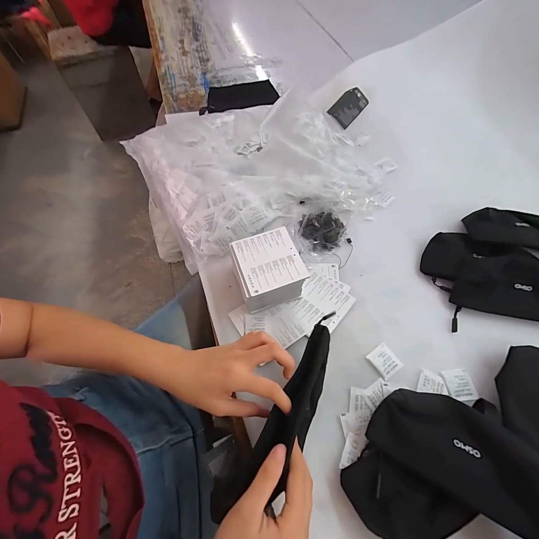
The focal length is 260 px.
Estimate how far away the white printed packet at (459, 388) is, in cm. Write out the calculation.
Endpoints: (452, 369), (466, 402)
Real size ~ 5.2 cm
Size in pixels = sqrt((466 - 452)**2 + (402 - 369)**2) = 36 px
Distance from the camera = focal length * real size / size in pixels = 260 * 5.2 / 36 = 37.6 cm
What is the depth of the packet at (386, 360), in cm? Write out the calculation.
Endpoints: (373, 349), (395, 374)
Real size ~ 4.8 cm
Size in pixels = sqrt((395 - 373)**2 + (374 - 349)**2) = 33 px
Distance from the camera = focal length * real size / size in pixels = 260 * 4.8 / 33 = 37.8 cm
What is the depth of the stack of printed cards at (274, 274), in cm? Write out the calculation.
Endpoints: (257, 234), (280, 304)
Real size ~ 12.0 cm
Size in pixels = sqrt((280 - 257)**2 + (304 - 234)**2) = 74 px
Distance from the camera = focal length * real size / size in pixels = 260 * 12.0 / 74 = 42.2 cm
